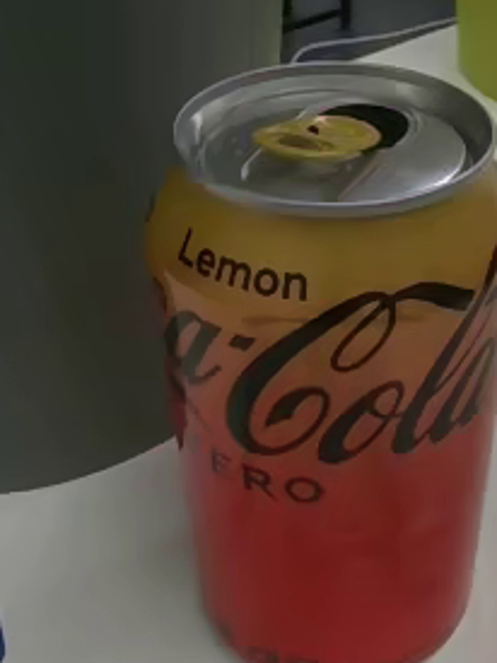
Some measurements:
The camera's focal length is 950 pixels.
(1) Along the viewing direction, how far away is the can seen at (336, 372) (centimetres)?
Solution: 14.8
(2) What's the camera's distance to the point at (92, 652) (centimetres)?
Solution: 22.2
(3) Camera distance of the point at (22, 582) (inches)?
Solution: 9.5
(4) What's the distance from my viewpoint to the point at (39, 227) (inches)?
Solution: 8.5
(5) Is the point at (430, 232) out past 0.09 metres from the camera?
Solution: yes
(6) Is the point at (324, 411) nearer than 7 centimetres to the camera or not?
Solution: no
